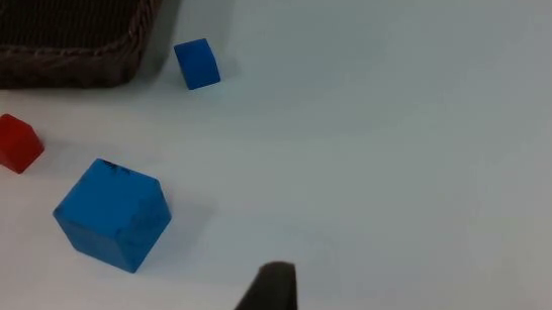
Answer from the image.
What's the minimum gripper opening that fits around the blue cube at x=113, y=215?
a: 6.7 centimeters
b: 2.1 centimeters
c: 4.5 centimeters
d: 3.1 centimeters
Answer: a
The red block at x=21, y=145 is how far from the camera?
a: 78.6 centimeters
b: 46.8 centimeters
c: 27.9 centimeters
Answer: b
What distance separates the blue cube at x=113, y=215 from the camera?
a: 80.1 centimeters
b: 39.5 centimeters
Answer: b
